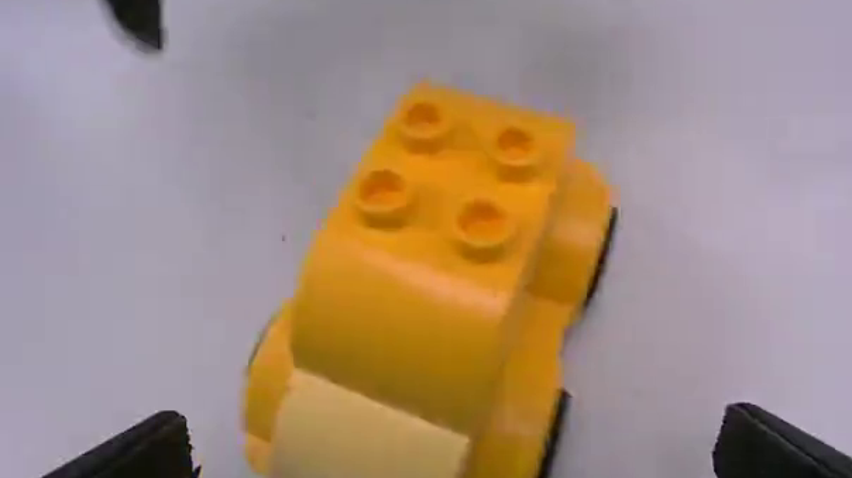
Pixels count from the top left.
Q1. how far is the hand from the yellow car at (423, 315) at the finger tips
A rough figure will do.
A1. I estimate 0.03 m.

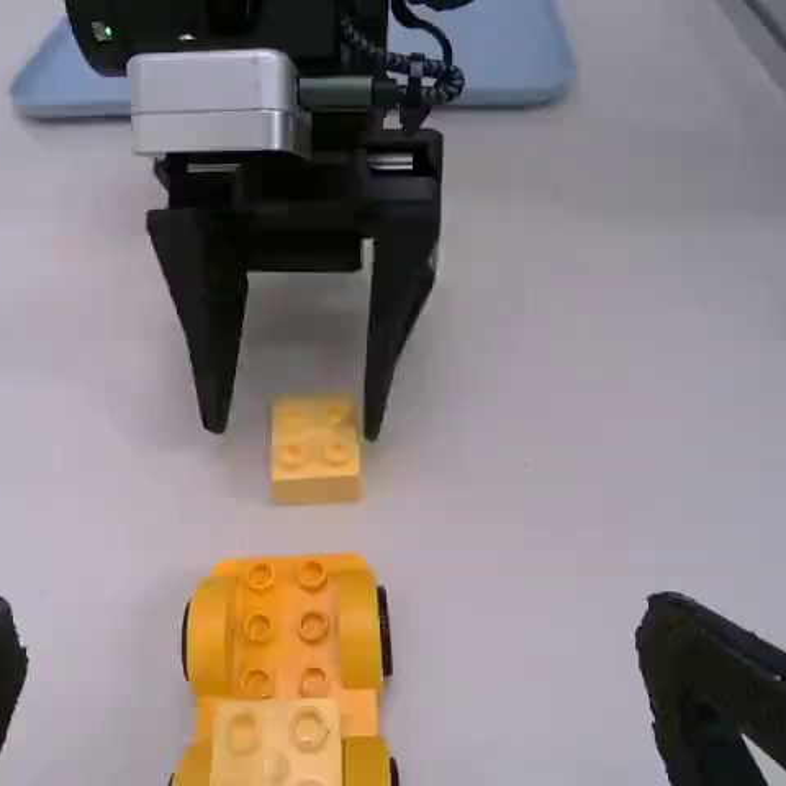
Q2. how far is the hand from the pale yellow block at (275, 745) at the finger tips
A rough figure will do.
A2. I estimate 0.08 m.

